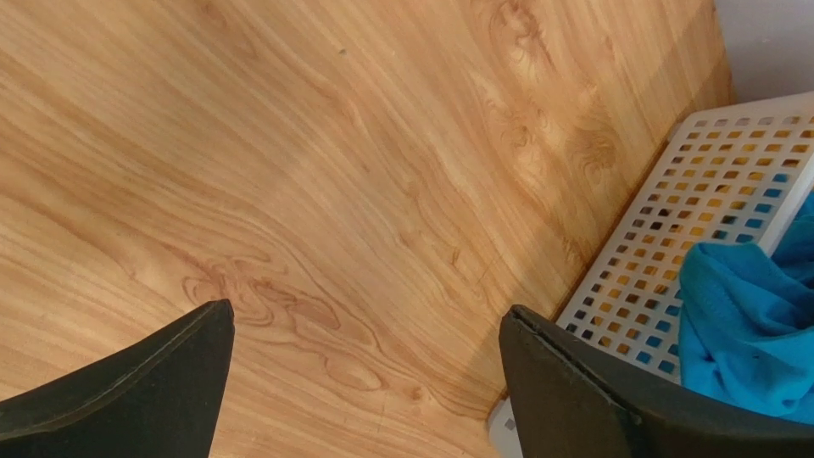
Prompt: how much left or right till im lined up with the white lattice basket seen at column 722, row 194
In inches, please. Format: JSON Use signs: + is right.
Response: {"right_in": 8.4}

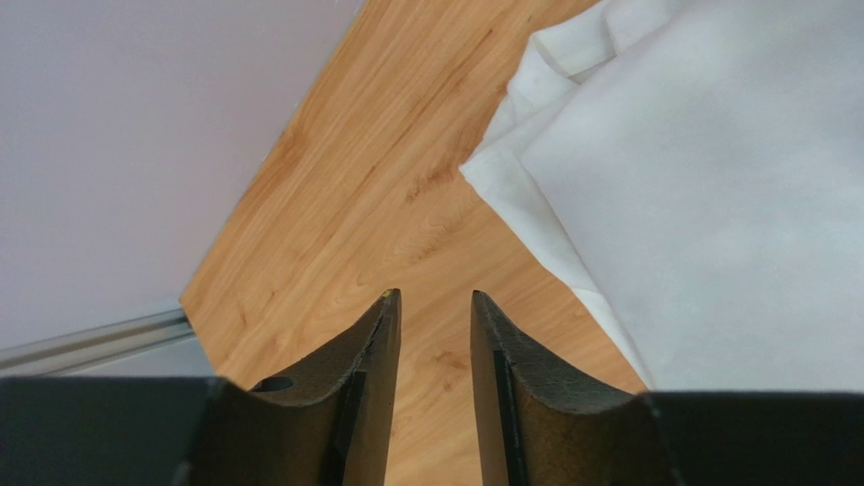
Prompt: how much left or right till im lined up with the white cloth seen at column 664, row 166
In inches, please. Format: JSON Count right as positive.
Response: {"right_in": 4.1}

